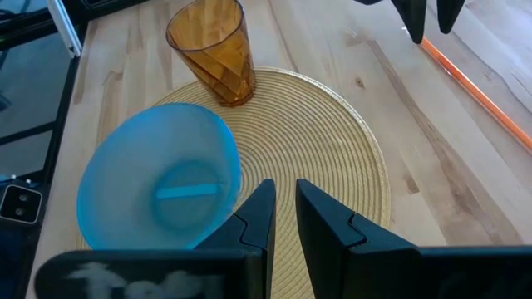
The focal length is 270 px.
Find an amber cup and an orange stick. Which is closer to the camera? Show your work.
Amber cup: at (205, 30), depth ≈ 33.0 cm
Orange stick: at (510, 125), depth ≈ 28.1 cm
Depths: 28.1 < 33.0
Closer to the camera: orange stick
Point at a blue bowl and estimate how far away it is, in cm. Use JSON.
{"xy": [158, 193], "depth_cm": 32.7}
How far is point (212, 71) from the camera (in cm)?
30.2
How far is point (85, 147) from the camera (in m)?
0.396
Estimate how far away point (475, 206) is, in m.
0.253
